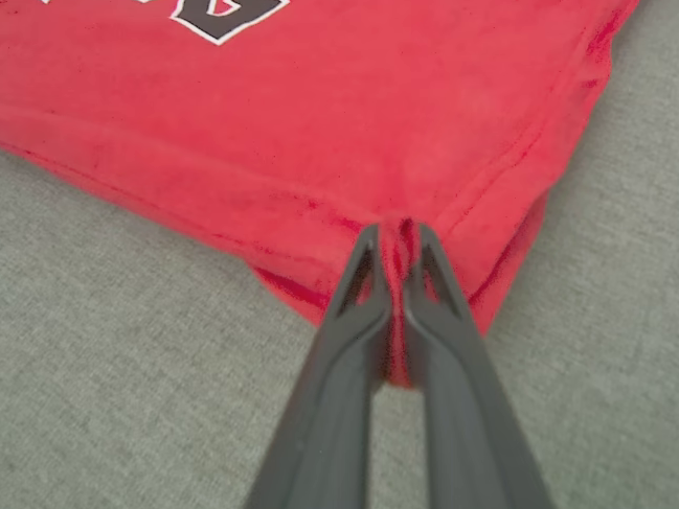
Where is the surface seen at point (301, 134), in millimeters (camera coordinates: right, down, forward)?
(-14, -45, 187)

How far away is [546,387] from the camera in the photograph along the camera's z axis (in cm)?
14.0

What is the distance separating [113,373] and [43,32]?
166 mm

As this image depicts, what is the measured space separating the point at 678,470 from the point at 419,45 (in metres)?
0.17

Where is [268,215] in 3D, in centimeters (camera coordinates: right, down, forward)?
(-2.2, -1.3, 16.4)

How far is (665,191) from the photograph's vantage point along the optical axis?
165 millimetres

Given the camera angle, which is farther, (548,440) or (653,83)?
(653,83)

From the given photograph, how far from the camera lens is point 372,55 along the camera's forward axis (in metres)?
0.21

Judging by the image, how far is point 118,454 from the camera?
14.9 centimetres

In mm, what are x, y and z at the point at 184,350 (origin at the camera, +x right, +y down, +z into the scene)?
(-45, 28, 158)

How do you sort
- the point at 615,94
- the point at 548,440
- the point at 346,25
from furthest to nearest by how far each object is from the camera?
the point at 346,25 > the point at 615,94 > the point at 548,440

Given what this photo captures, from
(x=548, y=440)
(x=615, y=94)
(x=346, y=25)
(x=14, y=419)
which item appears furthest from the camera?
(x=346, y=25)

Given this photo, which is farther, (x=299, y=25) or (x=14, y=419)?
(x=299, y=25)

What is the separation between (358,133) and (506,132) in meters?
0.05

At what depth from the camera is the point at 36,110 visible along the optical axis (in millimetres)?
204

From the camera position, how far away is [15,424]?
0.16m

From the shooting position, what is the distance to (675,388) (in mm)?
136

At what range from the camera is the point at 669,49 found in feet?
0.67

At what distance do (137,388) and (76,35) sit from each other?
0.540 ft

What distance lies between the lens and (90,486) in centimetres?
14.7

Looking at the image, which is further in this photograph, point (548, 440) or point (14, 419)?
point (14, 419)

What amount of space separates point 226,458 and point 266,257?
0.06 metres
